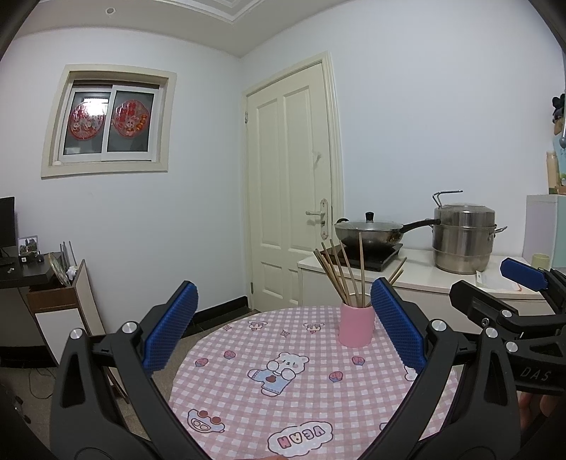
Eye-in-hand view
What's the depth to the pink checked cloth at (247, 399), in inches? 10.6
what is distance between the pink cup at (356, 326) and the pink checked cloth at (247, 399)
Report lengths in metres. 0.262
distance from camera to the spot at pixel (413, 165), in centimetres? 94.8
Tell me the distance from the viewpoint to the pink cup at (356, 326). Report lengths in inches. 15.9
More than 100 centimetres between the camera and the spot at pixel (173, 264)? Yes.
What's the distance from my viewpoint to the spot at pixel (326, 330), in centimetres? 49.2
